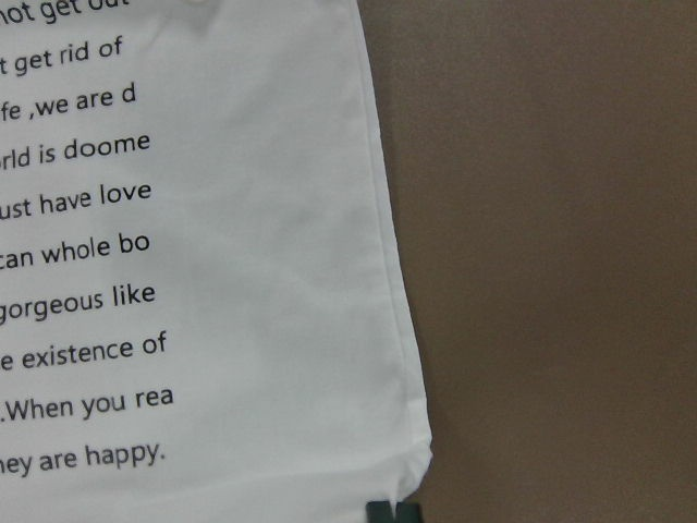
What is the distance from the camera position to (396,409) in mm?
206

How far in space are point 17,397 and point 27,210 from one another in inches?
3.20

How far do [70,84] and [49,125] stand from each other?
0.81 inches

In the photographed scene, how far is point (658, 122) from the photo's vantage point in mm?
207

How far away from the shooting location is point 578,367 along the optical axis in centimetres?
20.4

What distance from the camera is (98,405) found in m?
0.214

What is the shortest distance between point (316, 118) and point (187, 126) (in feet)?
0.185

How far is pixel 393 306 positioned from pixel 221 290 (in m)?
0.073

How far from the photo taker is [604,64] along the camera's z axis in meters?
0.210

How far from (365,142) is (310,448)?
13.0 centimetres

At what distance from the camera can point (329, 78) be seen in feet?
0.710

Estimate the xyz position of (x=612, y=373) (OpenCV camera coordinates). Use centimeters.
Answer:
(10.6, 4.6, 20.3)

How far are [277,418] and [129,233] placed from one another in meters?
0.102

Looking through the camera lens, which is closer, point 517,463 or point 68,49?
point 517,463

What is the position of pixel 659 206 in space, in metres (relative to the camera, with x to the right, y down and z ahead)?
(0.126, -0.022, 0.205)

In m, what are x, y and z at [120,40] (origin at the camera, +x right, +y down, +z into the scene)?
(-0.102, -0.097, 0.223)

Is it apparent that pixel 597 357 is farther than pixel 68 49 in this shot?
No

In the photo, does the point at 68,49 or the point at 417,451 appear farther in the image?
the point at 68,49

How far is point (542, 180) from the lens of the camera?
0.209 meters

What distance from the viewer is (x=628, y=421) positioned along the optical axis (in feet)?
0.661

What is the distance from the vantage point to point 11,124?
0.737 ft
